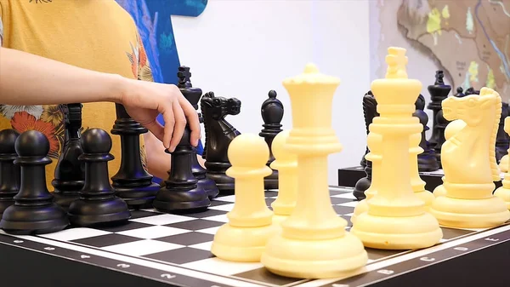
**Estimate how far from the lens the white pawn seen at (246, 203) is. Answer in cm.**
Depth: 90.6 centimeters.

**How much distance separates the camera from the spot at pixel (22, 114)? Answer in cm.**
Looks like 134.4 centimeters.

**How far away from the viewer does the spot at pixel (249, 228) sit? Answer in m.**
0.899 meters or so.

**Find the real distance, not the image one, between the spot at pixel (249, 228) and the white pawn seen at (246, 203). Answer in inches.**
Close to 0.9 inches.

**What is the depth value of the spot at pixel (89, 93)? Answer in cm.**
About 111.1 centimeters.

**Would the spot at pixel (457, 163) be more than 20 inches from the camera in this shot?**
Yes

